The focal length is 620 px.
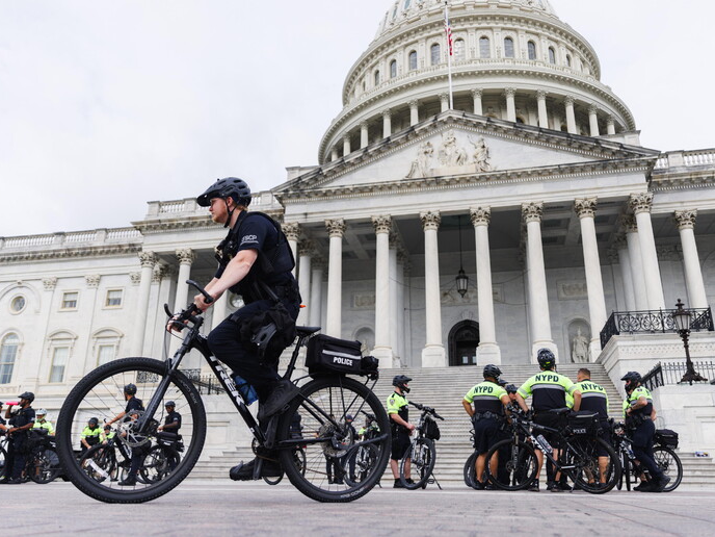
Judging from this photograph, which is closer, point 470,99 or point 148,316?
point 148,316

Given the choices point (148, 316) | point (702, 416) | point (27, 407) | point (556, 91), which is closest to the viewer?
point (27, 407)

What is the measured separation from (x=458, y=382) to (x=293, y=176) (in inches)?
616

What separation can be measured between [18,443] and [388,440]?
10927mm

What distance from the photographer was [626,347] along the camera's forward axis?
72.2ft

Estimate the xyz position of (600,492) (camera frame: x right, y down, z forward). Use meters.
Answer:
(3.18, 2.94, 8.05)

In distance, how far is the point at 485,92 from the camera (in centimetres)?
4853

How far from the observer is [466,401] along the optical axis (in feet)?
33.5

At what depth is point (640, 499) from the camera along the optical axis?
610cm

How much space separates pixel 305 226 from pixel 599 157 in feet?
48.9

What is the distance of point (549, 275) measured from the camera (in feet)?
118

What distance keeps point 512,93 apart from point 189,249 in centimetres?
2792

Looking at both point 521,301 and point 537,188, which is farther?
point 521,301

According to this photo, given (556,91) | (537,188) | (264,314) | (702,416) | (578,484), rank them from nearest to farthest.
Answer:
1. (264,314)
2. (578,484)
3. (702,416)
4. (537,188)
5. (556,91)

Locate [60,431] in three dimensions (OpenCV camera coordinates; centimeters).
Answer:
(-195, 107, 406)

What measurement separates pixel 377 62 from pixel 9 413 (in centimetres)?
4987

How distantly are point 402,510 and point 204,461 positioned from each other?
572 inches

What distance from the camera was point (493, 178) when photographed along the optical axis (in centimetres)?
3010

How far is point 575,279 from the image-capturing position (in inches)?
1404

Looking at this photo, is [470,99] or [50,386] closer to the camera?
[50,386]

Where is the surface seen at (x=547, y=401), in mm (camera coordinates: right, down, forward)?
(2848, 1990, 9215)

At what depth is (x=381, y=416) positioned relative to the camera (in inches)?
185

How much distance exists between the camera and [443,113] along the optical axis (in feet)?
104
